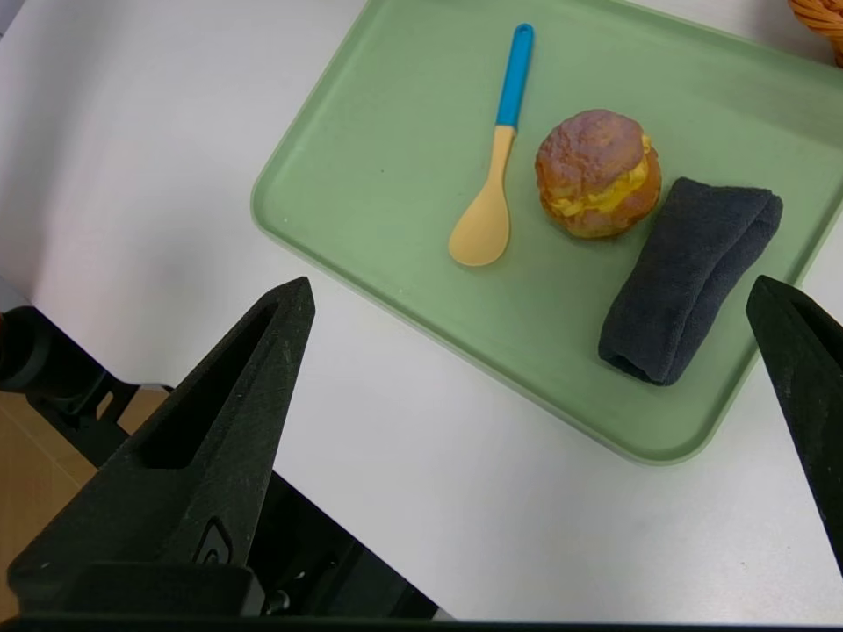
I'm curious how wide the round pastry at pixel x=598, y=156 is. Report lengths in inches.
2.9 inches
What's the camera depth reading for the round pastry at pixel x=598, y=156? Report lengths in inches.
12.9 inches
